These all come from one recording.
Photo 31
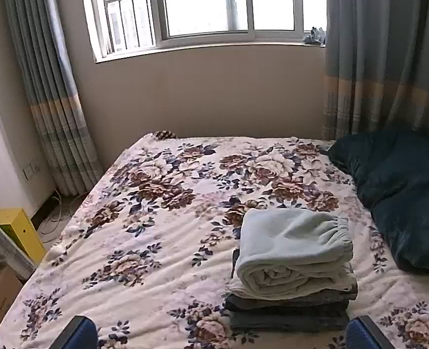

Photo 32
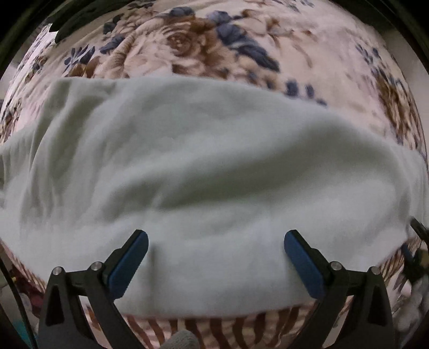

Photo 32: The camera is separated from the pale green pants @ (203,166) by 0.4 feet.
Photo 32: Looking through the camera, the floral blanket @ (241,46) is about 0.5 feet away.
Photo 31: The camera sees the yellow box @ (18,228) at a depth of 4.9 feet.
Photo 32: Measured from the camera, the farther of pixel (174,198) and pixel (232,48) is pixel (232,48).
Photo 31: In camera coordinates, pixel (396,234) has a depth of 2.8 feet.
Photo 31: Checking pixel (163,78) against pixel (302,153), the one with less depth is pixel (302,153).
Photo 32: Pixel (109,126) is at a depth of 0.4 feet.
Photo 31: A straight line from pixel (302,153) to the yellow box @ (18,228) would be 5.3 feet long.
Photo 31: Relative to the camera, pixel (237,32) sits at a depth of 5.5 feet.
